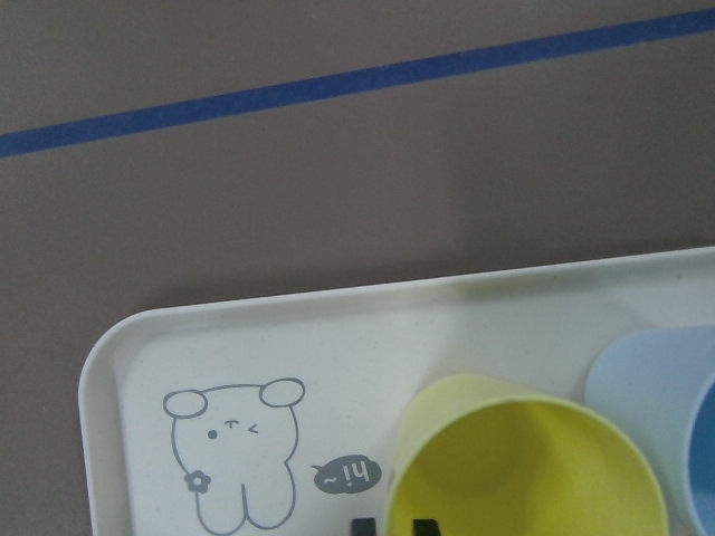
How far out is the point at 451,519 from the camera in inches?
8.46

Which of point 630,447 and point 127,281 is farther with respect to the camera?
point 127,281

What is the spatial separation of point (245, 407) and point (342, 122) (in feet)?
0.427

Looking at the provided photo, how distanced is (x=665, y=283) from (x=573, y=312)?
0.139 feet

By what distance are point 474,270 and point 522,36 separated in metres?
0.106

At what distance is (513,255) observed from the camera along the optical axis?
0.746 feet

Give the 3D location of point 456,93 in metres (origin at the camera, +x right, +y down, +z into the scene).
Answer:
(0.043, -0.078, 0.228)

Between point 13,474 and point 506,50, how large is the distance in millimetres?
282

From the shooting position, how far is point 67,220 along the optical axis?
0.736 feet

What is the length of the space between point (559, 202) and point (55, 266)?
221mm

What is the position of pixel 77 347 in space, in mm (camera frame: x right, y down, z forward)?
(-121, 33, 223)

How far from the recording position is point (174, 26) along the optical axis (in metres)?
0.227

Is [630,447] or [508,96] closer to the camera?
[630,447]

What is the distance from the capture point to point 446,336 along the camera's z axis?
22.4 centimetres

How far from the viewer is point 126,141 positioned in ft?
0.740

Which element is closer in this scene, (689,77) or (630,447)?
(630,447)

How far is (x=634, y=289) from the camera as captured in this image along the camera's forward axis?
0.742ft

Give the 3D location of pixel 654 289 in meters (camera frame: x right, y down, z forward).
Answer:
(0.129, 0.008, 0.226)

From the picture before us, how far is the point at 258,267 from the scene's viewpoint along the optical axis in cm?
22.5

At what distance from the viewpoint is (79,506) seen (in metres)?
0.220

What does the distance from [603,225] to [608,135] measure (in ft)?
0.130
